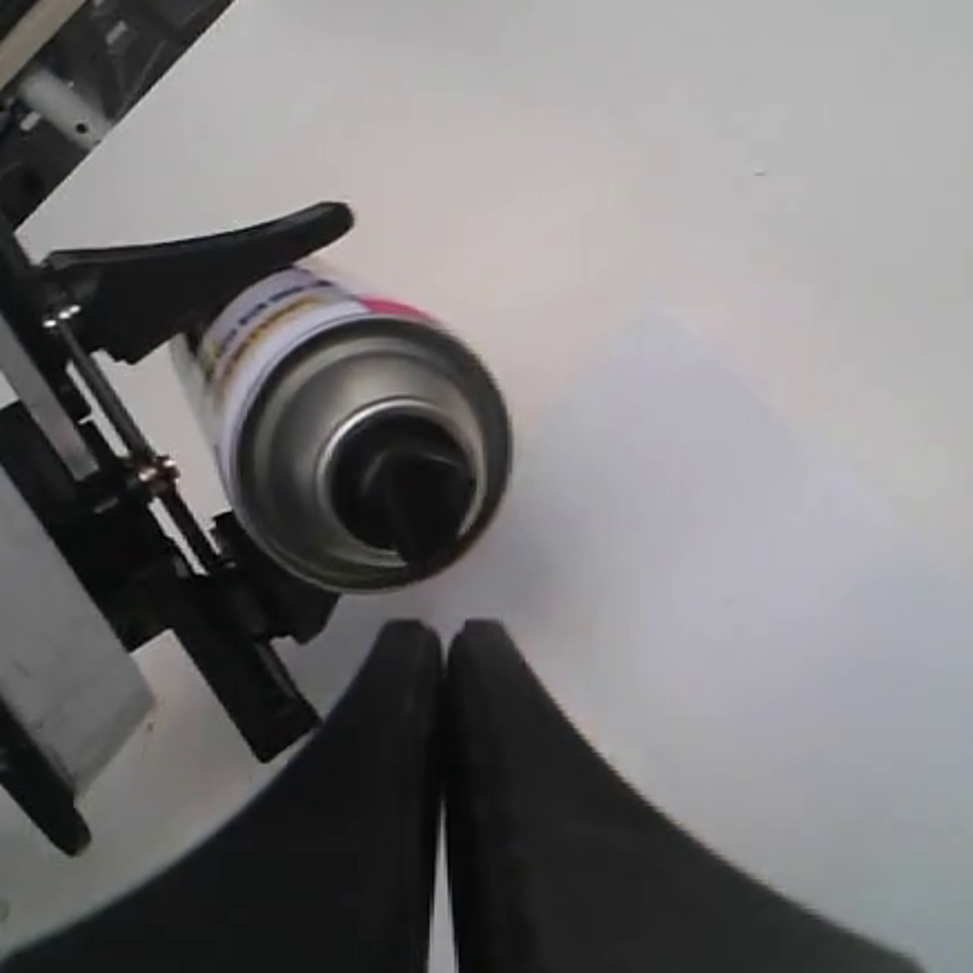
From the tips of the fingers, how far is it to the spray can?
a. 0.44 m
b. 0.88 m
c. 0.11 m
d. 0.22 m
c
How far must the fingertips go to be at the black nozzle at 401,475?
a. 0.29 m
b. 0.14 m
c. 0.09 m
d. 0.20 m
c
